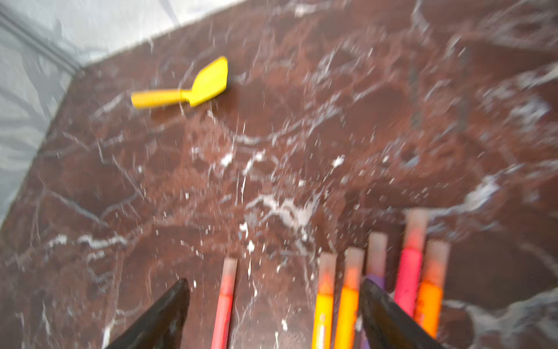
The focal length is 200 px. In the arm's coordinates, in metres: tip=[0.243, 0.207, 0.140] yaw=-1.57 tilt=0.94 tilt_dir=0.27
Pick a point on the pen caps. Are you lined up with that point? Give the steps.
Pen caps: at (327, 261)
Spot straight below the gripper: (312, 278)
Error right in the image: about 0.018 m
Error up in the image: about 0.015 m
Image right, in the arm's axes = (cos(yaw), sin(yaw)) = (cos(-1.57), sin(-1.57)) = (0.001, -1.000)
Image up, in the arm's axes = (-sin(yaw), cos(yaw)) = (1.000, 0.001)
Move = error right * image right + error up * image up = 0.018 * (0.001, -1.000) + 0.015 * (1.000, 0.001) = (0.015, -0.018) m
Target = tip + move = (0.243, 0.207) + (0.015, -0.018) = (0.258, 0.189) m
Length of the move = sqrt(0.015^2 + (-0.018)^2) = 0.023 m
Lined up (within 0.02 m)? 0.023 >= 0.02, so no
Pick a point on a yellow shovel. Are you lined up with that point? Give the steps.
Yellow shovel: at (209, 83)
Spot straight below the gripper: (312, 278)
Error right in the image: about -0.151 m
Error up in the image: about 0.288 m
Image right, in the arm's axes = (cos(yaw), sin(yaw)) = (cos(-1.57), sin(-1.57)) = (0.001, -1.000)
Image up, in the arm's axes = (-sin(yaw), cos(yaw)) = (1.000, 0.001)
Move = error right * image right + error up * image up = -0.151 * (0.001, -1.000) + 0.288 * (1.000, 0.001) = (0.288, 0.151) m
Target = tip + move = (0.243, 0.207) + (0.288, 0.151) = (0.531, 0.358) m
Length of the move = sqrt(0.288^2 + 0.151^2) = 0.325 m
Lined up (within 0.02 m)? 0.325 >= 0.02, so no
